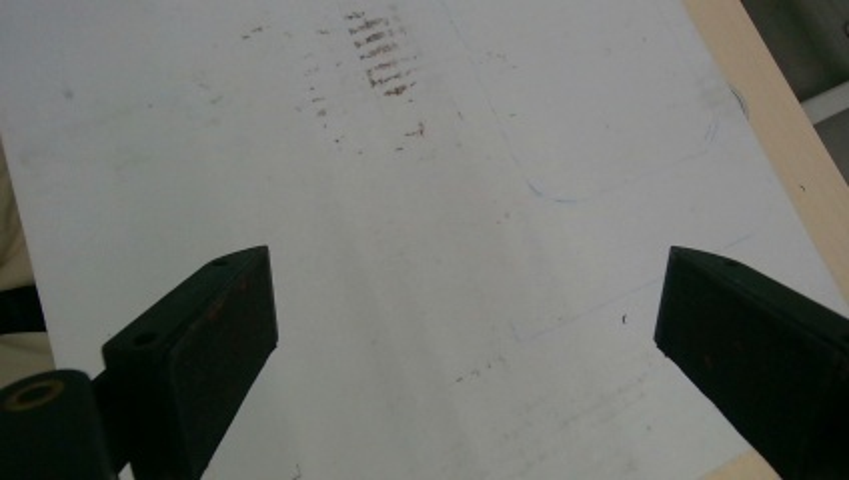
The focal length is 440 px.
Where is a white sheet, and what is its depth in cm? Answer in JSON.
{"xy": [465, 321], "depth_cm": 27.7}
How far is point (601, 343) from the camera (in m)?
0.288
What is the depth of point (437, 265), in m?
0.282
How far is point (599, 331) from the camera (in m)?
0.290
